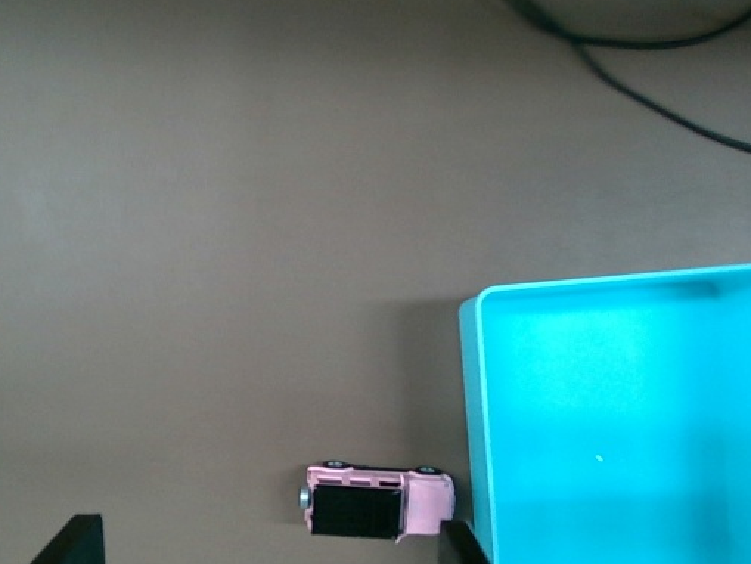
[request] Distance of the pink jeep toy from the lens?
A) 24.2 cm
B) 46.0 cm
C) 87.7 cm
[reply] B)
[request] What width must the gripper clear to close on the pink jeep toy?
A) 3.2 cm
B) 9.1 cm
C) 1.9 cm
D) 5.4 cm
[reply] D)
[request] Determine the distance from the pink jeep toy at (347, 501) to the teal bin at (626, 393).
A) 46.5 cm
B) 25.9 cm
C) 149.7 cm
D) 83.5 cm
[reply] B)
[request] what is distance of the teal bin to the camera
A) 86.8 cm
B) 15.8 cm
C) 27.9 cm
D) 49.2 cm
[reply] D)
